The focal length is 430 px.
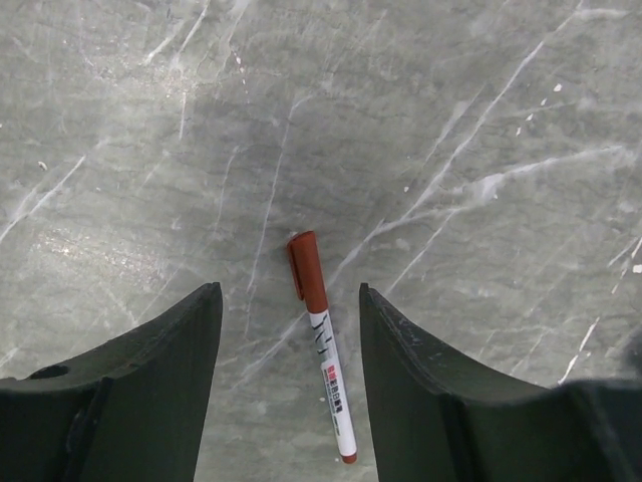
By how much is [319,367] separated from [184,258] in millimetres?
96

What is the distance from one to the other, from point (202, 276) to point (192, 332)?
109 millimetres

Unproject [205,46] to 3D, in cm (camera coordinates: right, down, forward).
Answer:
(-5.0, -8.4, 18.6)

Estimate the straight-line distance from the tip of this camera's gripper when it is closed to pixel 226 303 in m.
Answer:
0.080

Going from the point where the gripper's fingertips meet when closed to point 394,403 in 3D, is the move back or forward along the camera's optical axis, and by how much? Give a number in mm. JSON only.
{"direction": "back", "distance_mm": 61}

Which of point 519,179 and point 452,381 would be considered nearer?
point 452,381

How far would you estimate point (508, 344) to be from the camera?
264 mm

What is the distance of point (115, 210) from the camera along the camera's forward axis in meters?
0.196

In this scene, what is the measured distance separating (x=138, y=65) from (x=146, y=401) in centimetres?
15.5

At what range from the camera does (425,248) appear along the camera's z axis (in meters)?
0.235

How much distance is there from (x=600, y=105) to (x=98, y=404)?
27.0 centimetres

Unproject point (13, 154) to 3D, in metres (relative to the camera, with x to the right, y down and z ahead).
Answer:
(-0.132, -0.037, 0.181)

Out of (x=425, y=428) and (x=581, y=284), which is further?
(x=581, y=284)

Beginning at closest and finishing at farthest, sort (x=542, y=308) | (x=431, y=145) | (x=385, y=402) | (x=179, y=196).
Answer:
(x=385, y=402) → (x=179, y=196) → (x=431, y=145) → (x=542, y=308)

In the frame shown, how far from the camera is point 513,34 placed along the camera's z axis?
0.706ft

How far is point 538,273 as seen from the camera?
0.255m

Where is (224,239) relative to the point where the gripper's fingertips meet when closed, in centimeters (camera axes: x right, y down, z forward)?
(-3.7, -1.9, 6.1)

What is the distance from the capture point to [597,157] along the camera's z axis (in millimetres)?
244

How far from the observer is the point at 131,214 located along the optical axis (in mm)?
198

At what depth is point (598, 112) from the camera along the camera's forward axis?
237mm

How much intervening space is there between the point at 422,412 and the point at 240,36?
0.577 feet

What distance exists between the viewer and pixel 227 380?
0.230m

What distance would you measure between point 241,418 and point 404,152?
168 mm

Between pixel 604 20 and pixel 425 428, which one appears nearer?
pixel 425 428

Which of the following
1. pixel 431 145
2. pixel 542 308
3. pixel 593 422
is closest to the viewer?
pixel 593 422

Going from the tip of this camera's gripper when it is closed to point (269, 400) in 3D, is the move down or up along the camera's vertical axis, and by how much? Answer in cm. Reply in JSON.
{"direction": "down", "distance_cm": 7.0}

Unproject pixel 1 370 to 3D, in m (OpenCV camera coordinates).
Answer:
(-0.155, 0.063, 0.203)
